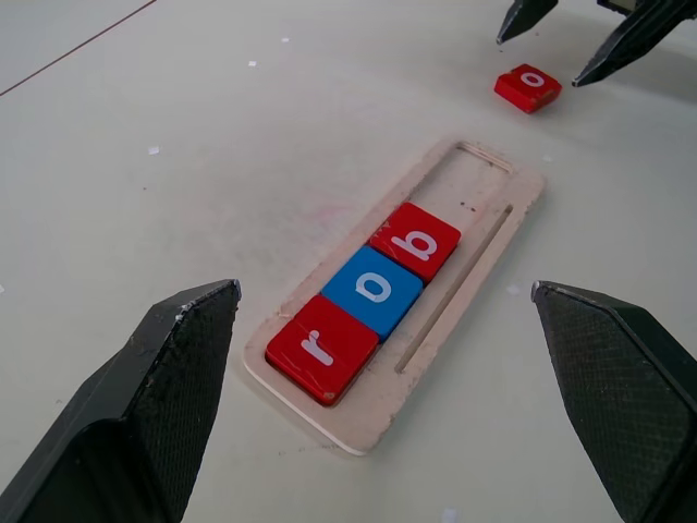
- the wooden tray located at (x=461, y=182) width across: 6 centimeters
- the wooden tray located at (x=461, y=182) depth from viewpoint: 22 centimeters
